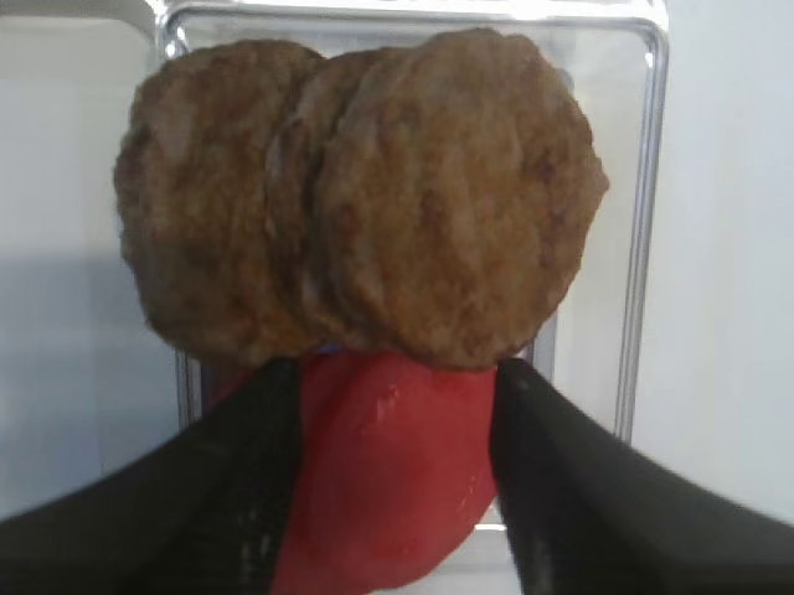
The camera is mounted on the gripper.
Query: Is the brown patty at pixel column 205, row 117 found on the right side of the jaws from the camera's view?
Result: no
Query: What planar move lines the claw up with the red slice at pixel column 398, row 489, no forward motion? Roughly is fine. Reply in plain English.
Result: 0 millimetres right and 68 millimetres down in the gripper frame.
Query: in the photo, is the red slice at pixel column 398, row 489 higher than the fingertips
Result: No.
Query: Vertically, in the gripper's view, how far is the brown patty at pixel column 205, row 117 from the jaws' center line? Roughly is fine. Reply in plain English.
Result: Roughly 51 millimetres up.
